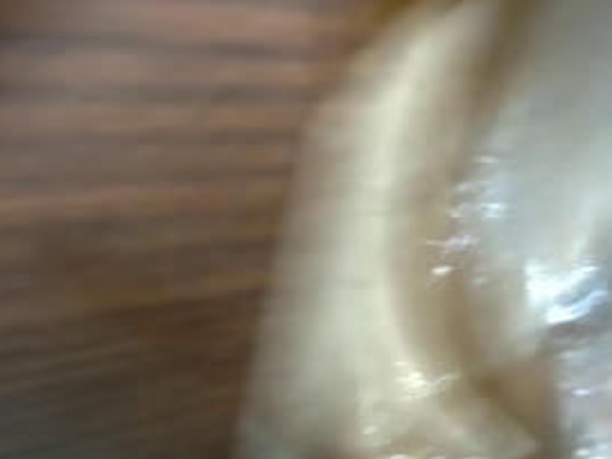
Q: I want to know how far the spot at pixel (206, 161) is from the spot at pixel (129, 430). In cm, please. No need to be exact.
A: 3 centimetres
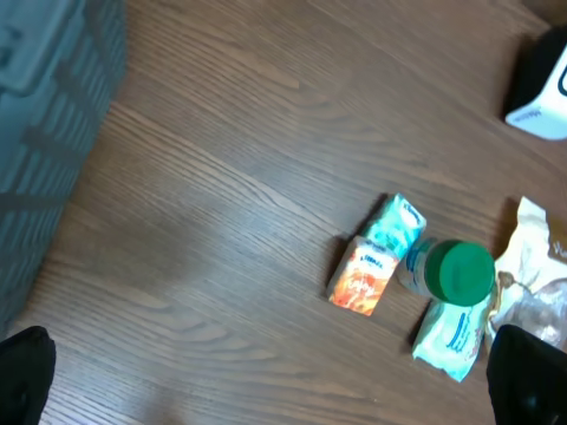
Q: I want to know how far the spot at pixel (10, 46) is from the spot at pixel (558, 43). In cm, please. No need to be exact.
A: 55 centimetres
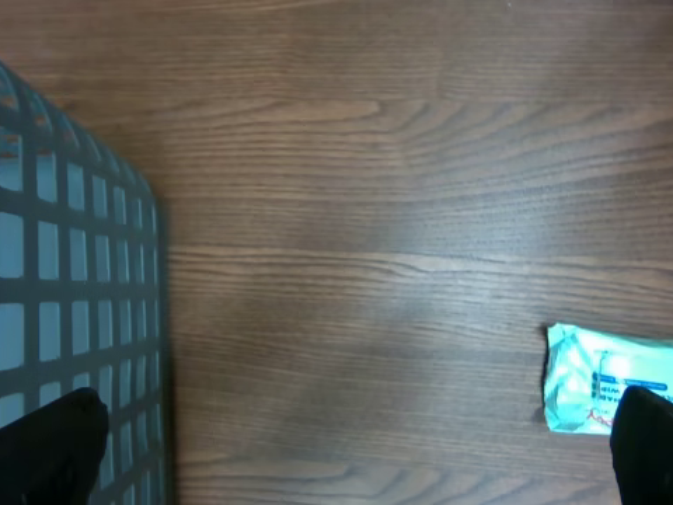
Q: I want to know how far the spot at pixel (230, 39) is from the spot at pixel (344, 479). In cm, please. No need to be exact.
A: 36 centimetres
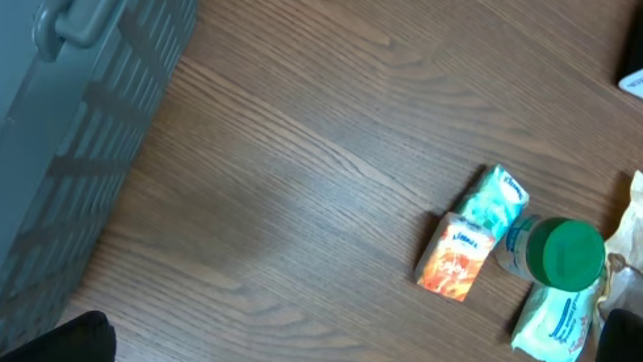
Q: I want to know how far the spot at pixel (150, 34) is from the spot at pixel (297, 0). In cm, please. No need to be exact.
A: 21 centimetres
